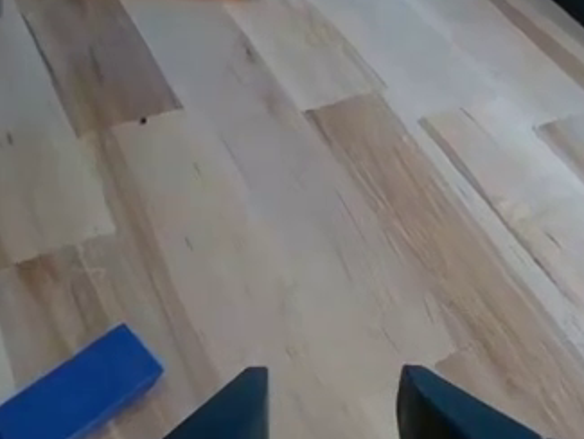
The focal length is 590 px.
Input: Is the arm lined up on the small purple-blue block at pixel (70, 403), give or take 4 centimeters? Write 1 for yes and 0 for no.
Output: 0
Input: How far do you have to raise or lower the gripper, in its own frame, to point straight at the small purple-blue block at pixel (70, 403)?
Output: down 2.8 centimeters
